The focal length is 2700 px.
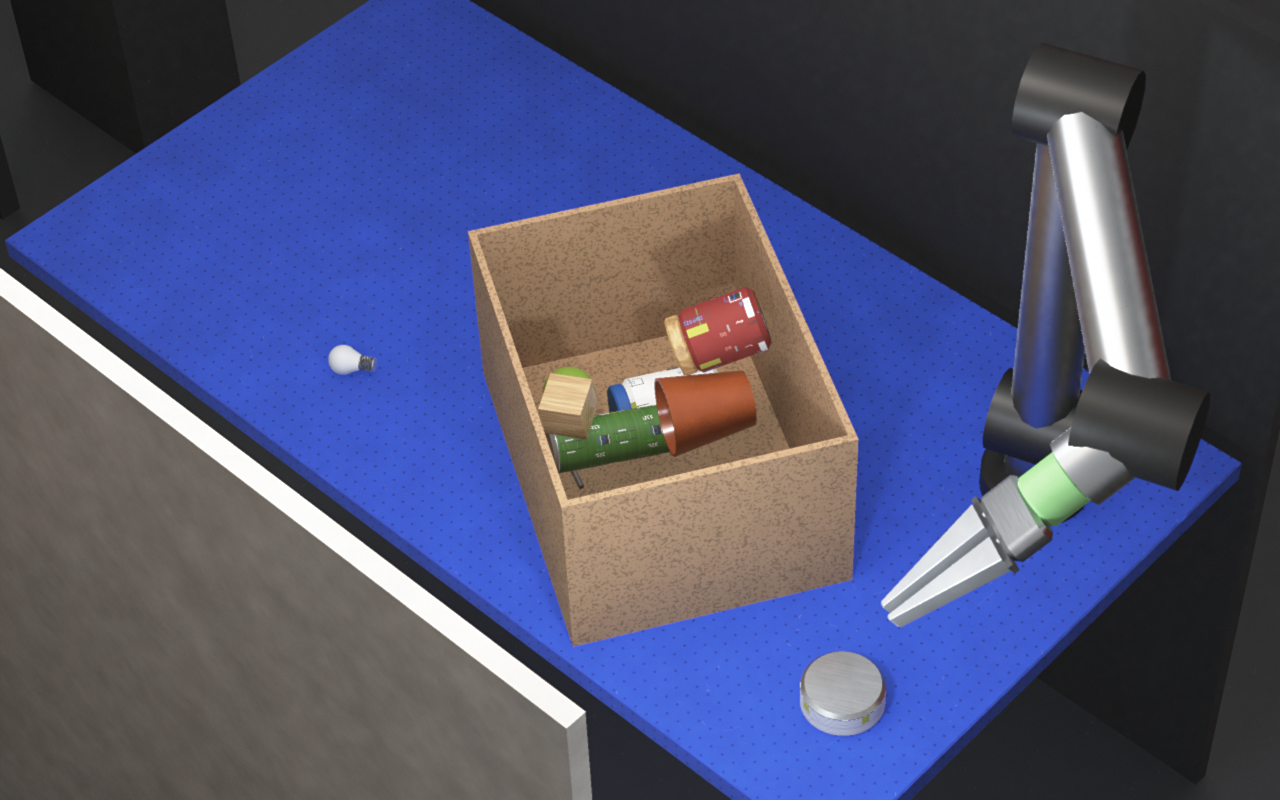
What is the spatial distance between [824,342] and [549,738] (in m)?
1.096

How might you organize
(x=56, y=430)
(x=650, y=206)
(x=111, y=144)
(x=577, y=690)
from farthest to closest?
(x=111, y=144), (x=577, y=690), (x=650, y=206), (x=56, y=430)

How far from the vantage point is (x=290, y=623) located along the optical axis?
227.0 centimetres

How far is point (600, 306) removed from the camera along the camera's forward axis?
298.1 cm

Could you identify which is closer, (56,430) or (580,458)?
(56,430)

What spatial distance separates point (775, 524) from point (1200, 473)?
0.501 metres

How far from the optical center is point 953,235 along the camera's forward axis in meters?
3.081

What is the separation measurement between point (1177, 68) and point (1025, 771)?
42.40 inches

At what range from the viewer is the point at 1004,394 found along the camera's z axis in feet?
9.111

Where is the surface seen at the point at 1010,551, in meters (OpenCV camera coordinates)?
(0.321, 0.131, 2.338)

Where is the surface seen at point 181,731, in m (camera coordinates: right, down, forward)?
(-0.451, 0.326, 2.656)

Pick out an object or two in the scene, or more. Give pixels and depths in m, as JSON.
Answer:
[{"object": "bulb", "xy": [350, 360], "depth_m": 3.002}, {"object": "jar", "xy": [718, 332], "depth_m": 2.743}]

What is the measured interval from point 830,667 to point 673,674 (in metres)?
0.162

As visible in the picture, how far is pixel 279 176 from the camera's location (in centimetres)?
324.8

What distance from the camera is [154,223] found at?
3199 mm

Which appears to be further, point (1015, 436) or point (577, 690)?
point (577, 690)

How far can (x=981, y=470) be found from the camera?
2.857 m

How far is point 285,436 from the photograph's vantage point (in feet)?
9.721
